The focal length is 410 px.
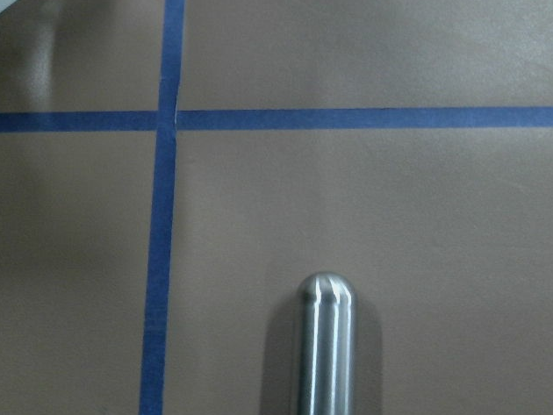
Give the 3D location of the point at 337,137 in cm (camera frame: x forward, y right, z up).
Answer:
(18.4, 2.7, 3.2)

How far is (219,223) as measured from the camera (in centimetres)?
17.9

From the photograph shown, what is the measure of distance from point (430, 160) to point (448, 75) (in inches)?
1.67

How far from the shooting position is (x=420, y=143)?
18.2 centimetres

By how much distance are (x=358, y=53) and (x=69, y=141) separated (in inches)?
5.52

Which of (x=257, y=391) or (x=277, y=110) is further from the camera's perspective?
(x=277, y=110)

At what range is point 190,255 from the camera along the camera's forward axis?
17.7 cm

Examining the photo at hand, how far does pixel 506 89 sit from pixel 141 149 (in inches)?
6.61

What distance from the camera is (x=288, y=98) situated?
7.42 inches

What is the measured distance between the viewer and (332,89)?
18.8 cm

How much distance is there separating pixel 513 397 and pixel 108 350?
16.6 centimetres

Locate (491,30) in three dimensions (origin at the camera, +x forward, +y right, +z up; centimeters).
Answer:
(19.1, 10.0, 8.3)

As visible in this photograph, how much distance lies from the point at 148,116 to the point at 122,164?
1.00 inches

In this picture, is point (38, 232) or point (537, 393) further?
point (38, 232)

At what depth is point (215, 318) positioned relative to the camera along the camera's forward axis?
6.76 inches

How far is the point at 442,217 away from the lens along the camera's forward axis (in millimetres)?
176

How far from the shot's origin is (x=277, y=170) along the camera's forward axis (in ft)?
0.598

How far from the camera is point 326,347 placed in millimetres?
152

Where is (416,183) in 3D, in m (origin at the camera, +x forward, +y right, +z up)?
(0.179, 0.061, 0.010)

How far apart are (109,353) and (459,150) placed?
17.4 centimetres
